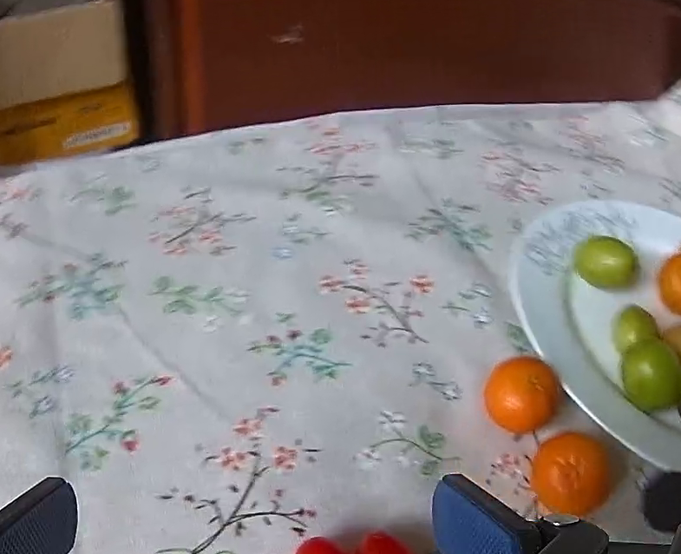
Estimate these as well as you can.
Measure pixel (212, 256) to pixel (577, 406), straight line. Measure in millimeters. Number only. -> 191
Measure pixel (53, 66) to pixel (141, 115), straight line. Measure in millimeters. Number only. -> 91
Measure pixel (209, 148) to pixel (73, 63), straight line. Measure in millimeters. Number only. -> 163
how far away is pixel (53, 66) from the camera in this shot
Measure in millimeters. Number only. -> 441
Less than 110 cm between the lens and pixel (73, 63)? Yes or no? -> Yes
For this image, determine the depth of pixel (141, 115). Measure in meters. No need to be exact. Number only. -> 0.51
